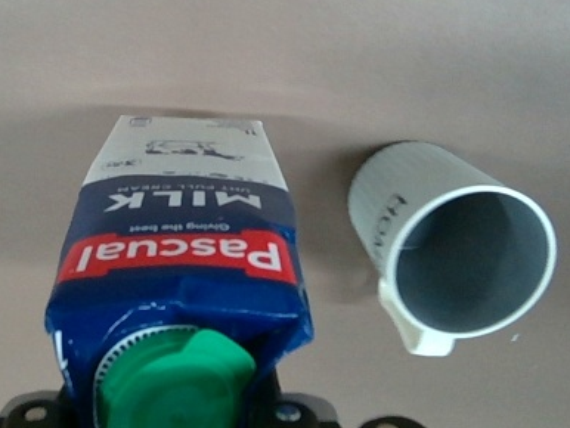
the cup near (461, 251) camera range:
36.2 cm
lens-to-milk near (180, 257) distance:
13.6 cm
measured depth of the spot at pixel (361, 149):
36.3 cm
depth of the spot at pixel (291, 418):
12.0 cm
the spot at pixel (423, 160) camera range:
32.4 cm
